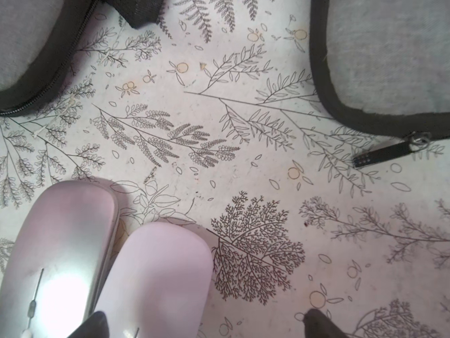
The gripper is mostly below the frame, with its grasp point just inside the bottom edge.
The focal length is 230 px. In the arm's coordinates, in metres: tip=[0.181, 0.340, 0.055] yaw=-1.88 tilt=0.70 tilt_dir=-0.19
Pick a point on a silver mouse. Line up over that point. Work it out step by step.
Silver mouse: at (56, 271)
Going straight down, the gripper lands at: (214, 305)
Gap right in the image ≈ -0.089 m
Gap up in the image ≈ 0.019 m
Image right, in the arm's axes = (cos(yaw), sin(yaw)) = (cos(-1.88), sin(-1.88)) = (-0.304, -0.953)
Image up, in the arm's axes = (-sin(yaw), cos(yaw)) = (0.953, -0.304)
Move = gap right × image right + gap up × image up = -0.089 × (-0.304, -0.953) + 0.019 × (0.953, -0.304) = (0.045, 0.079) m
Goal = tip + move = (0.181, 0.340) + (0.045, 0.079) = (0.226, 0.419) m
Length of the move = √(0.045² + 0.079²) = 0.091 m
Already lined up (within 0.02 m)? 0.091 ≥ 0.02, so no
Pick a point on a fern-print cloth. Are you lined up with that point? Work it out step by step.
Fern-print cloth: at (186, 113)
Going straight down, the gripper lands at: (214, 305)
Gap right in the image ≈ -0.020 m
Gap up in the image ≈ 0.121 m
Image right, in the arm's axes = (cos(yaw), sin(yaw)) = (cos(-1.88), sin(-1.88)) = (-0.304, -0.953)
Image up, in the arm's axes = (-sin(yaw), cos(yaw)) = (0.953, -0.304)
Move = gap right × image right + gap up × image up = -0.020 × (-0.304, -0.953) + 0.121 × (0.953, -0.304) = (0.121, -0.018) m
Goal = tip + move = (0.181, 0.340) + (0.121, -0.018) = (0.302, 0.322) m
Length of the move = √(0.121² + (-0.018)²) = 0.122 m
Lined up (within 0.02 m)? 0.122 ≥ 0.02, so no
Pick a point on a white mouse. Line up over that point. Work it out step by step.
White mouse: at (152, 299)
Going straight down, the gripper lands at: (214, 305)
Gap right in the image ≈ -0.031 m
Gap up in the image ≈ 0.006 m
Image right, in the arm's axes = (cos(yaw), sin(yaw)) = (cos(-1.88), sin(-1.88)) = (-0.304, -0.953)
Image up, in the arm's axes = (-sin(yaw), cos(yaw)) = (0.953, -0.304)
Move = gap right × image right + gap up × image up = -0.031 × (-0.304, -0.953) + 0.006 × (0.953, -0.304) = (0.015, 0.028) m
Goal = tip + move = (0.181, 0.340) + (0.015, 0.028) = (0.196, 0.368) m
Length of the move = √(0.015² + 0.028²) = 0.032 m
Already lined up (within 0.02 m)? 0.032 ≥ 0.02, so no
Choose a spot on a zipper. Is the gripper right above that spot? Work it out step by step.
Zipper: at (417, 140)
Going straight down, the gripper lands at: (214, 305)
Gap right in the image ≈ 0.115 m
Gap up in the image ≈ 0.087 m
Image right, in the arm's axes = (cos(yaw), sin(yaw)) = (cos(-1.88), sin(-1.88)) = (-0.304, -0.953)
Image up, in the arm's axes = (-sin(yaw), cos(yaw)) = (0.953, -0.304)
Move = gap right × image right + gap up × image up = 0.115 × (-0.304, -0.953) + 0.087 × (0.953, -0.304) = (0.048, -0.136) m
Goal = tip + move = (0.181, 0.340) + (0.048, -0.136) = (0.229, 0.204) m
Length of the move = √(0.048² + (-0.136)²) = 0.144 m
Lined up (within 0.02 m)? 0.144 ≥ 0.02, so no
